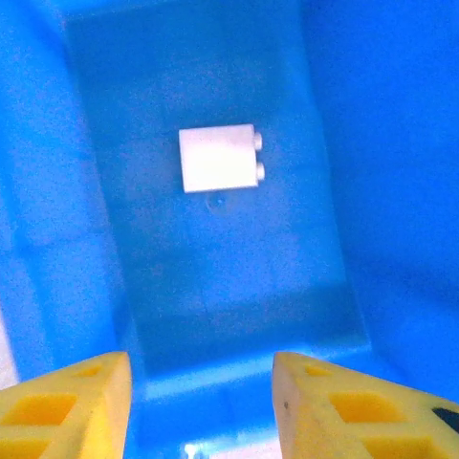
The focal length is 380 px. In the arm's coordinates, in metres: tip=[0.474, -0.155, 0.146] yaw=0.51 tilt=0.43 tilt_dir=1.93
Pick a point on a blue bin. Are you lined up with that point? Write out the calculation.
Blue bin: pixel (363, 258)
Spot straight below the gripper: (185, 285)
Gap right in the picture ~ 0.091 m
Gap up in the picture ~ 0.017 m
Picture right, in the arm's axes = (cos(yaw), sin(yaw)) = (cos(0.51), sin(0.51)) = (0.873, 0.488)
Picture up, in the arm's axes = (-sin(yaw), cos(yaw)) = (-0.488, 0.873)
Move = gap right * picture right + gap up * picture up = 0.091 * (0.873, 0.488) + 0.017 * (-0.488, 0.873) = (0.071, 0.059) m
New position = tip + move = (0.474, -0.155) + (0.071, 0.059) = (0.545, -0.096) m
Distance to move = sqrt(0.071**2 + 0.059**2) = 0.092 m
Lined up (within 0.02 m)? 0.092 >= 0.02, so no
